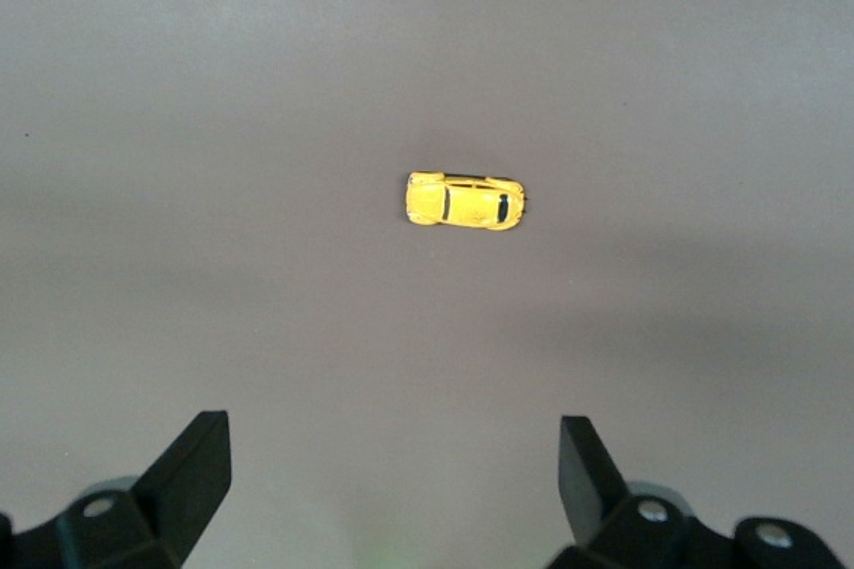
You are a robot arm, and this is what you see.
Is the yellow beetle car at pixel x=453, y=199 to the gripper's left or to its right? right
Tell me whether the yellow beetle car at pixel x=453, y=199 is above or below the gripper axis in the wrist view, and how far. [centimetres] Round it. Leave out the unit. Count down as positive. -4
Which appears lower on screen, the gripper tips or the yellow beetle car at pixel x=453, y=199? the gripper tips
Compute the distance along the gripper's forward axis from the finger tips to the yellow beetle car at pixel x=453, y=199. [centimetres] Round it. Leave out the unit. 33
